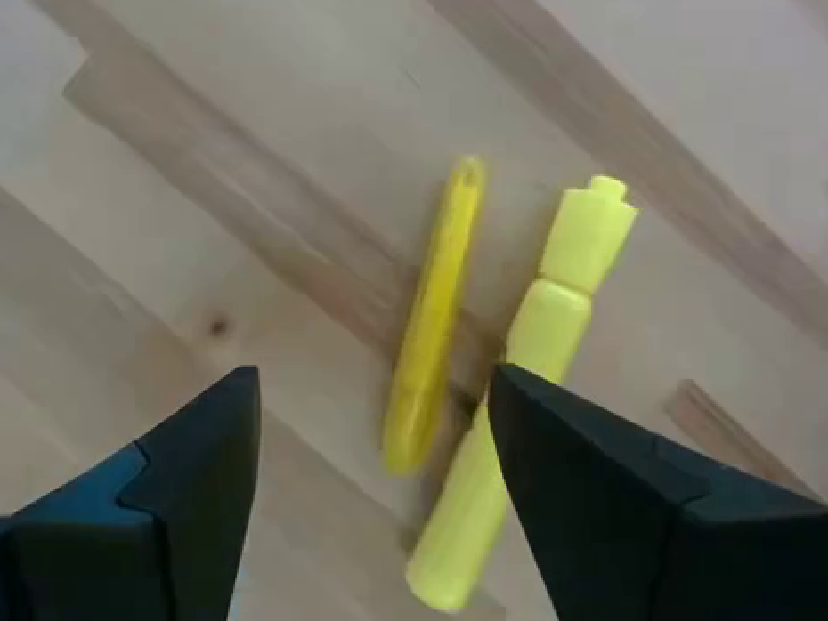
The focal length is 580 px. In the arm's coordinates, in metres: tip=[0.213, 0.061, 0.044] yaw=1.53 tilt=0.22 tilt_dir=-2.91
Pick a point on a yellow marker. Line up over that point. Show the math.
Yellow marker: at (419, 372)
Spot straight below the gripper: (380, 331)
Offset right in the image ≈ 0.010 m
Offset up in the image ≈ -0.010 m
Image right, in the arm's axes = (cos(yaw), sin(yaw)) = (cos(1.53), sin(1.53)) = (0.041, 0.999)
Image up, in the arm's axes = (-sin(yaw), cos(yaw)) = (-0.999, 0.041)
Move = offset right * image right + offset up * image up = 0.010 * (0.041, 0.999) + (-0.010) * (-0.999, 0.041) = (0.010, 0.010) m
Target = tip + move = (0.213, 0.061) + (0.010, 0.010) = (0.223, 0.071) m
Distance to move = sqrt(0.010^2 + 0.010^2) = 0.014 m
Already lined up (within 0.02 m)? 0.014 < 0.02, so yes
